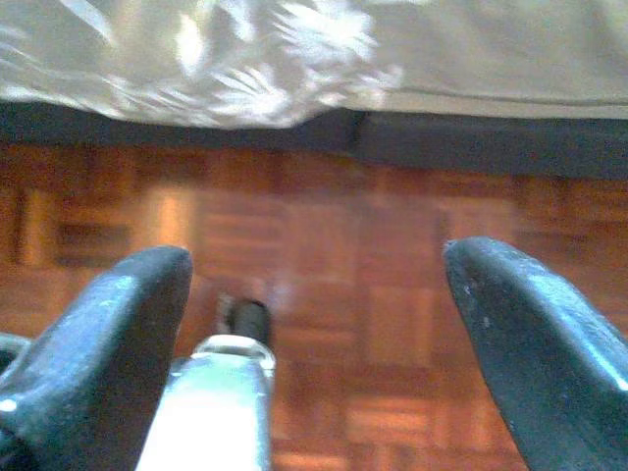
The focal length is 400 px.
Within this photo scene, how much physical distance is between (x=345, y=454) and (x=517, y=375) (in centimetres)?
70.5

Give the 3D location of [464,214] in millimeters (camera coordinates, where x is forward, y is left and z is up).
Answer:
(671, -265, 26)

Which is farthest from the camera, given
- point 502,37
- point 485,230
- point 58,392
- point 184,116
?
point 485,230

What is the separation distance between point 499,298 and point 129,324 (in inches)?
2.73

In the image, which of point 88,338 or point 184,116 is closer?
point 88,338

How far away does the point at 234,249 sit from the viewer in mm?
672

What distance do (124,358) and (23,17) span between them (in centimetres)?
35.6

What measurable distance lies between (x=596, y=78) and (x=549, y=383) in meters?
0.401

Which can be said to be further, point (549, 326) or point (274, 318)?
point (274, 318)

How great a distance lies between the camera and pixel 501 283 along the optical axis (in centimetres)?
7.7

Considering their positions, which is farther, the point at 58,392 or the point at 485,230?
the point at 485,230

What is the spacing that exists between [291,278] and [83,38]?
0.455 meters

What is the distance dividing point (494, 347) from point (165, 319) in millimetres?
68

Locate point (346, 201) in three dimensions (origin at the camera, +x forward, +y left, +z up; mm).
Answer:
(674, -62, 48)

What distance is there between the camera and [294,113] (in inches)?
15.92

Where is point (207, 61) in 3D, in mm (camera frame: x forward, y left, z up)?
(327, 86, 140)

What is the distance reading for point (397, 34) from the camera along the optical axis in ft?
1.027

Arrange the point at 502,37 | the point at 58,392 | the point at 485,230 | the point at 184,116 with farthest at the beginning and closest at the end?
the point at 485,230 > the point at 184,116 > the point at 502,37 > the point at 58,392

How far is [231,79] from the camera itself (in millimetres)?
352

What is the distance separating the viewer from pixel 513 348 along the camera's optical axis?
2.87 inches

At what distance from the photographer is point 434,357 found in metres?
0.670

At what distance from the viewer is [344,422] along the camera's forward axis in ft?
2.214

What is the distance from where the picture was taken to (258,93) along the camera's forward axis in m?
0.373
